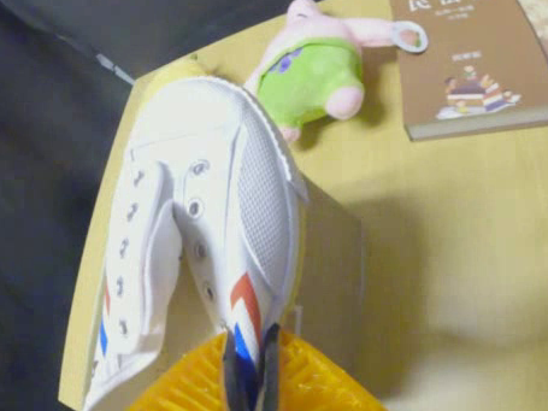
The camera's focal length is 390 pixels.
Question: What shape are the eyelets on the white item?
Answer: They are small and round, like little rings.

Question: Depth reading at the surface at (413,174)? Measure in inches. Answer in a sentence.
Answer: The distance from the camera to the surface at (413,174) comes out to 15.7 inches.

Question: In terms of depth, which comes first from the camera: the surface at (258,75) or the surface at (252,150)? Answer in a sentence.
Answer: Between the surface at (252,150) and the surface at (258,75), the nearer to the camera turns out to be the surface at (252,150).

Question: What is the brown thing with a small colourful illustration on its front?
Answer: A book

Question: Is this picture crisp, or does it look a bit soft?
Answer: It looks a bit soft and hazy, with fine details blurred.

